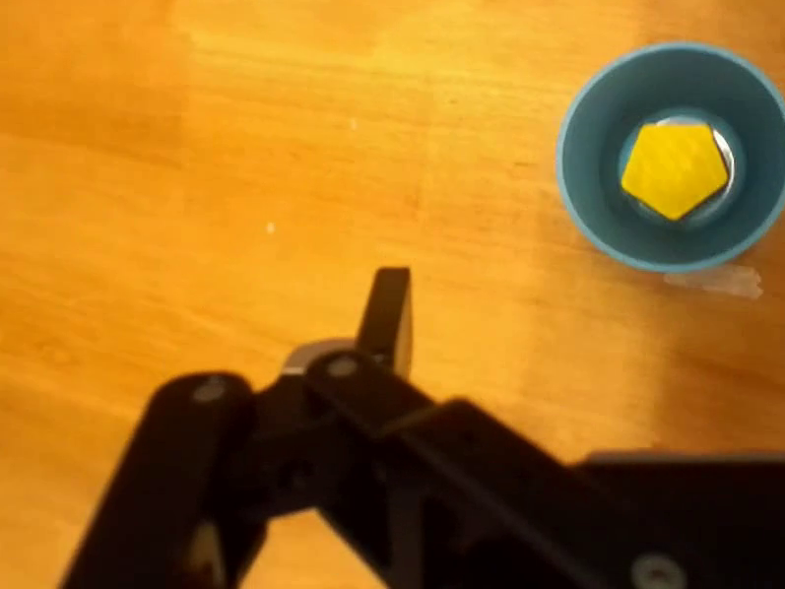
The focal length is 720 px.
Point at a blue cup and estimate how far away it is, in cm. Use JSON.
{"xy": [680, 83], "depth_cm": 27.0}
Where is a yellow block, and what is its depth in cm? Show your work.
Pixel: (675, 173)
Opposite edges: (651, 208), (703, 124)
Apparent size = √((703 - 651)² + (208 - 124)²) = 99 px
Real size ≈ 3.9 cm
Depth = focal length · real size / apparent size = 720 · 3.9 / 99 = 28.4 cm
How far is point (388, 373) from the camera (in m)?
0.112
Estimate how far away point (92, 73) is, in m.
0.423
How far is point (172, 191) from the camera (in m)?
0.405
